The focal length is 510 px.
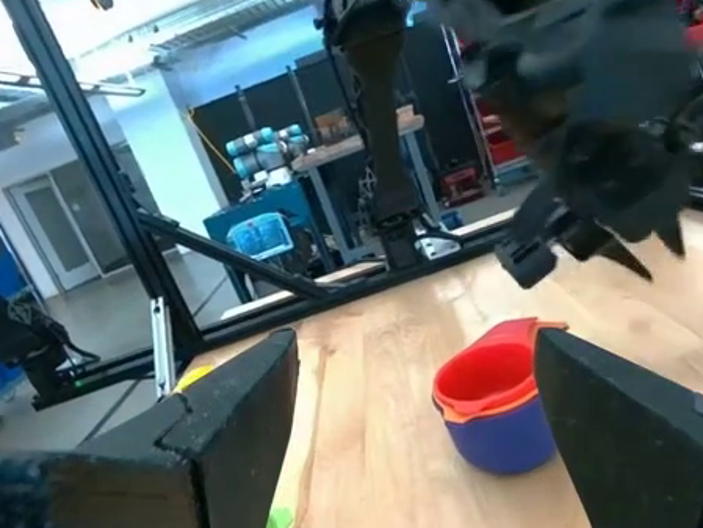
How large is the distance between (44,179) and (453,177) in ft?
12.224

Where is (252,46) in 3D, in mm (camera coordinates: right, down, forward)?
(-942, -2084, 4846)

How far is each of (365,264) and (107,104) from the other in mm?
4933

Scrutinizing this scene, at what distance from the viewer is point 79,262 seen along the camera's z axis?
4.892 metres

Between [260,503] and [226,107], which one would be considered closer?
[260,503]

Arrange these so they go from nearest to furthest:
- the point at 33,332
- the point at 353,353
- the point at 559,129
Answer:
the point at 559,129 < the point at 353,353 < the point at 33,332

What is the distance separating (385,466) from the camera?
39.1 centimetres

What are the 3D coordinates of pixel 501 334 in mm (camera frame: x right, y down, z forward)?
(113, 53, 375)

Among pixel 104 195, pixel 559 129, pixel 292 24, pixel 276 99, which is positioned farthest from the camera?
pixel 292 24

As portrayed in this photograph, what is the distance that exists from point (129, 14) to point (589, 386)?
518.0 centimetres

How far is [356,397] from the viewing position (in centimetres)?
50.9

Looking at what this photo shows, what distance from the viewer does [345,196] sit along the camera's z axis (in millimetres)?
2926

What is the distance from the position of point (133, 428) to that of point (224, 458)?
0.039ft

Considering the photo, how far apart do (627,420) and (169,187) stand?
5.392m

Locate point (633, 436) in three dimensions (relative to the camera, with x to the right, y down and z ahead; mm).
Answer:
(41, 25, 71)

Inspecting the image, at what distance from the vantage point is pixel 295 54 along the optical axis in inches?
191.12

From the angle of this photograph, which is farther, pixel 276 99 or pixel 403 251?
pixel 276 99

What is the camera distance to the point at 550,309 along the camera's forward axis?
1.735 ft

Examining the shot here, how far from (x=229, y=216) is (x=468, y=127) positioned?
2.503 m

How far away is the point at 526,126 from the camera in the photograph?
1.022ft

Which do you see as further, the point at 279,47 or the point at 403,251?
the point at 279,47

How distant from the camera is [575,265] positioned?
61.4 centimetres

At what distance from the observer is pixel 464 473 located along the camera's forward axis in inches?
13.89
